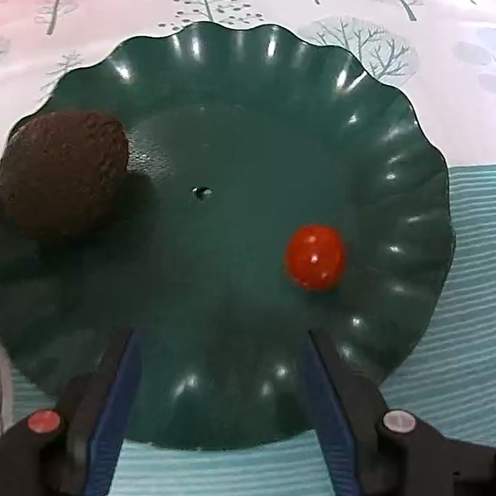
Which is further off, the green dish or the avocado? The green dish.
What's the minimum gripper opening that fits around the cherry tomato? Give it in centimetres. 2.7 cm.
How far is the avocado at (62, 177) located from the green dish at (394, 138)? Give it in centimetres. 16.6 cm.
